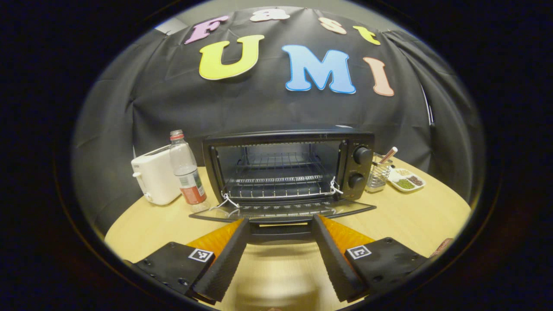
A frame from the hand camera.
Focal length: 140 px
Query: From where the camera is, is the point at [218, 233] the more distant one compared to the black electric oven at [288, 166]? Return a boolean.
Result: false
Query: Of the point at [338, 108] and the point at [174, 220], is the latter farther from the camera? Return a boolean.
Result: false
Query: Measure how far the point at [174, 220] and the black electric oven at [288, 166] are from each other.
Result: about 42.9 cm
